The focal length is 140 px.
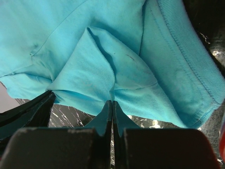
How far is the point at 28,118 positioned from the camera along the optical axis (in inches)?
7.78

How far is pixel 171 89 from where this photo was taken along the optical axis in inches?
5.53

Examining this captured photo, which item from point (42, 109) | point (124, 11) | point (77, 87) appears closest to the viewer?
point (124, 11)

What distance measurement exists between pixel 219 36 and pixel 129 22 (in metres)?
0.068

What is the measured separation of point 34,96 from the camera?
0.401 m

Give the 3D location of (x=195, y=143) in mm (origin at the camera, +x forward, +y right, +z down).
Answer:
(32, 19, 13)

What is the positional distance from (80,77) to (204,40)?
135 millimetres

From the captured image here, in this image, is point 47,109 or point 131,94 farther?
point 47,109

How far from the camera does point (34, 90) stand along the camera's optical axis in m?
0.369

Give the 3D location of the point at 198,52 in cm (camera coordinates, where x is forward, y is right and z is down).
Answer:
(10.8, 6.7, -2.6)

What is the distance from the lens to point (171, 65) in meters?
0.125

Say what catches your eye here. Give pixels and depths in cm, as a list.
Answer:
- ribbed hem [190,60]: 11.3 cm

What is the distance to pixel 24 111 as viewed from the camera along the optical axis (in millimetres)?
203

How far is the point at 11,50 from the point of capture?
27.9cm

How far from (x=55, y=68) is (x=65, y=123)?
0.885ft

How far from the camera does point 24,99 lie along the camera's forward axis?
1.694 feet

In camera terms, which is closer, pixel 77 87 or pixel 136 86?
pixel 136 86

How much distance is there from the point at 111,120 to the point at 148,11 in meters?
0.086
